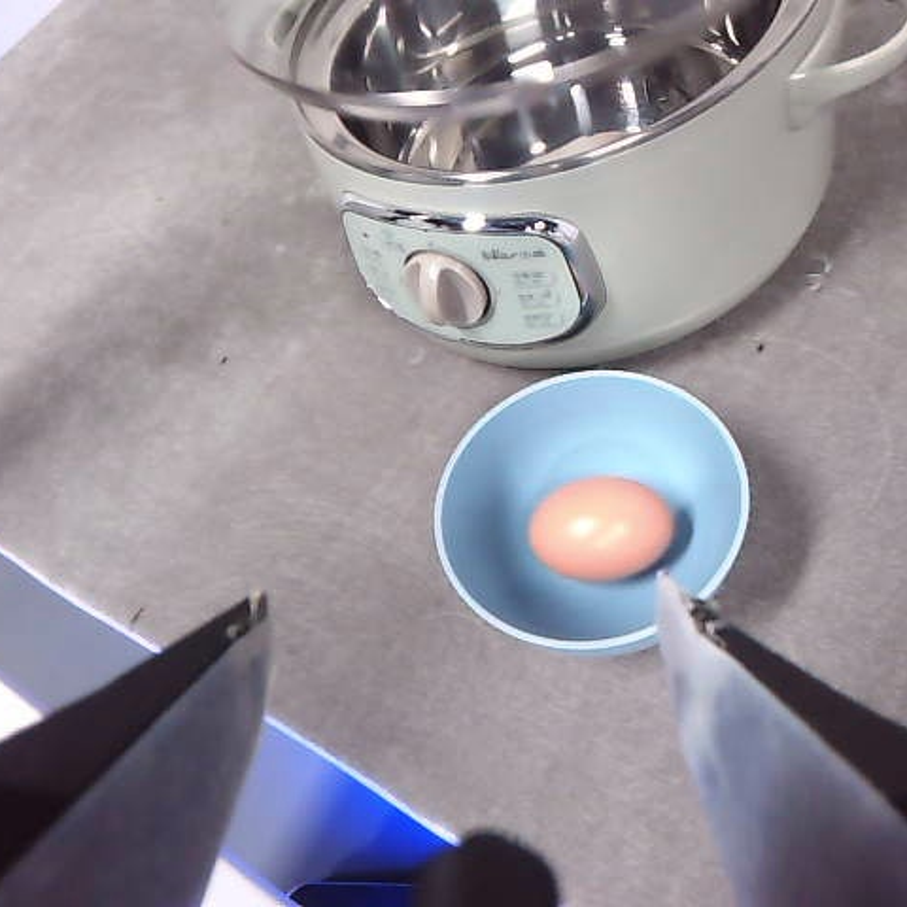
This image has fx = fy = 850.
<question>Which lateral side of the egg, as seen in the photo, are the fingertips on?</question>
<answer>left</answer>
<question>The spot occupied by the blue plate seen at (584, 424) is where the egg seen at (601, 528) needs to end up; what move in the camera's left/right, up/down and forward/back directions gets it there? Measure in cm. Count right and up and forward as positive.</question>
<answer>[-0.2, +4.2, +3.6]</answer>
